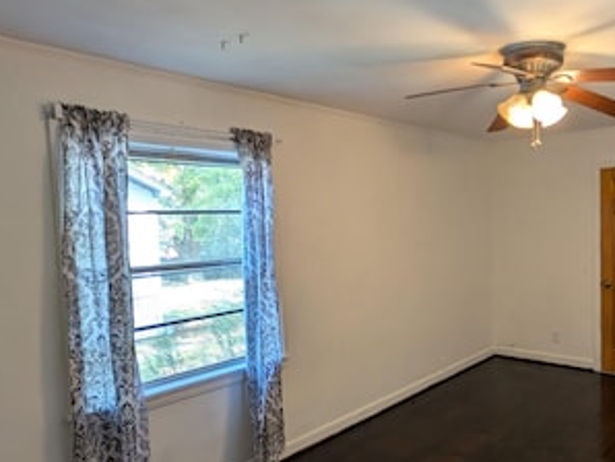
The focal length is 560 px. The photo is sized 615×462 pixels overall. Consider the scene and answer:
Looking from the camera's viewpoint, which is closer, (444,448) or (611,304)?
(444,448)

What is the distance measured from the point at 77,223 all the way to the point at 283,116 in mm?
1495

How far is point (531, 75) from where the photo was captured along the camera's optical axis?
2.50 m

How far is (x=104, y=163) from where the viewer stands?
9.87ft

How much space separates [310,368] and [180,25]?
2443mm

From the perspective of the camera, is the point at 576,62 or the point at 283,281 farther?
the point at 283,281

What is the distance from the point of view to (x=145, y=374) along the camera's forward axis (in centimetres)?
333

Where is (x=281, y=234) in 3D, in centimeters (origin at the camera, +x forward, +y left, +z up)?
(387, 13, -3)

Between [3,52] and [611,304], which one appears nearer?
[3,52]

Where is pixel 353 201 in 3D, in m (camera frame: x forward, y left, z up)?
(4.35, -0.39, 0.22)

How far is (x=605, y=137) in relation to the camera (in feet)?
16.0

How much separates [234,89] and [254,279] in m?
1.16

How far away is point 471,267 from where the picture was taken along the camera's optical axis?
18.4ft

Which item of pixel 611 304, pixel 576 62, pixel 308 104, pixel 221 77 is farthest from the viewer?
pixel 611 304

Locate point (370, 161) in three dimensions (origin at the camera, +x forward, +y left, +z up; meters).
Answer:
(4.48, -0.53, 0.54)

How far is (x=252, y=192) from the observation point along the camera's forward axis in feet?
11.7

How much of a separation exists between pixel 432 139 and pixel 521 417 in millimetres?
2546

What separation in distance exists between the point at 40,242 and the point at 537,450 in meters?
3.15

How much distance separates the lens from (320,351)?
4.12 metres

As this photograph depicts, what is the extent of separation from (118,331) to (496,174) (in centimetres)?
418

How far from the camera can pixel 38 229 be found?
290cm

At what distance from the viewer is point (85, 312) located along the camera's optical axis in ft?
9.67

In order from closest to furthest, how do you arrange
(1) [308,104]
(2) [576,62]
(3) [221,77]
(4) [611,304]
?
(2) [576,62] < (3) [221,77] < (1) [308,104] < (4) [611,304]
